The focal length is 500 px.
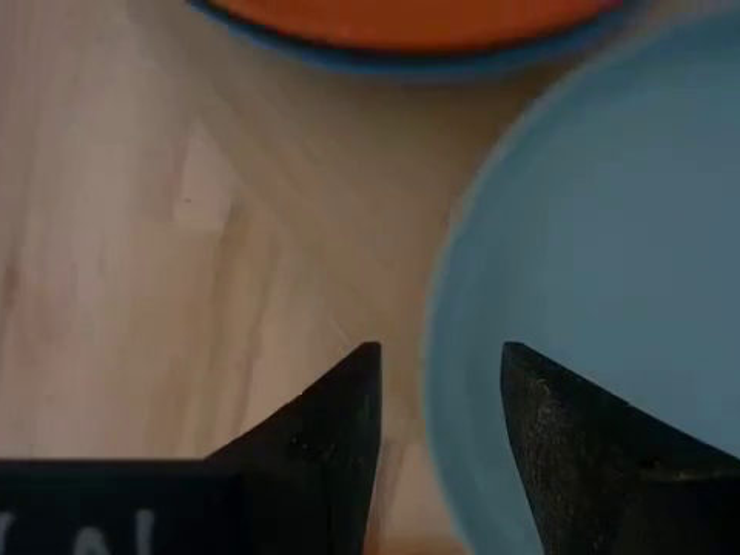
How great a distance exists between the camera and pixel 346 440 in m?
0.068

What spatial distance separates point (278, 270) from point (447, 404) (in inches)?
3.42

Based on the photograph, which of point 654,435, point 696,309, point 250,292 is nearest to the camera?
point 654,435

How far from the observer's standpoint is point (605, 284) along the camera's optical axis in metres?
0.160

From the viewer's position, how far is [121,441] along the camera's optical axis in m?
0.213

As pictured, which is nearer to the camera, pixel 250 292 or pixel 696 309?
pixel 696 309

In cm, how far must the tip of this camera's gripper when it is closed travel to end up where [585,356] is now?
7.5

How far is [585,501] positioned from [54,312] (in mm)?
218

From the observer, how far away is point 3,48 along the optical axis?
0.212m

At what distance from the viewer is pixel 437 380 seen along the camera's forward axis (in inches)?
6.40

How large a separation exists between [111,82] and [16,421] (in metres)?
0.146

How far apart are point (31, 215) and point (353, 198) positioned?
13.3 centimetres

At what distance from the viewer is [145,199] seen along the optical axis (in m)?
0.209

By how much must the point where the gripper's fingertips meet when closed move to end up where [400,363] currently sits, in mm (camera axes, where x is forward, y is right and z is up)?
(87, -6, -13)

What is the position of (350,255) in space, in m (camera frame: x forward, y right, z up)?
(0.200, -0.007, 0.009)

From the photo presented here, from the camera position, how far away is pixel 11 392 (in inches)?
8.55

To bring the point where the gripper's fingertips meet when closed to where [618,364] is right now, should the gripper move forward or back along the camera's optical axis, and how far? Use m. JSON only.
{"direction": "forward", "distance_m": 0.052}

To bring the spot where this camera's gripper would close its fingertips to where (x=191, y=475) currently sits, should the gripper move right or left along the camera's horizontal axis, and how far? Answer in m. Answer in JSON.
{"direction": "left", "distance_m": 0.030}

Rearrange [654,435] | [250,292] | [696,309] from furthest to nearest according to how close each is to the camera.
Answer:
[250,292] > [696,309] > [654,435]

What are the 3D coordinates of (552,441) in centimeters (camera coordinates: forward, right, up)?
(7.6, 2.9, -2.6)

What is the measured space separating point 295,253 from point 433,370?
2.99 inches

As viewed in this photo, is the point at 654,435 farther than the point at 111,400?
No

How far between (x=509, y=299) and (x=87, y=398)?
6.94 inches

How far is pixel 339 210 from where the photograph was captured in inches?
7.85

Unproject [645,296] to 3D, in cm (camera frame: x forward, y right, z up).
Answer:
(15.9, 9.1, -0.6)

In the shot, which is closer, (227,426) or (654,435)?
(654,435)

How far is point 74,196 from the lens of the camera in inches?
8.32
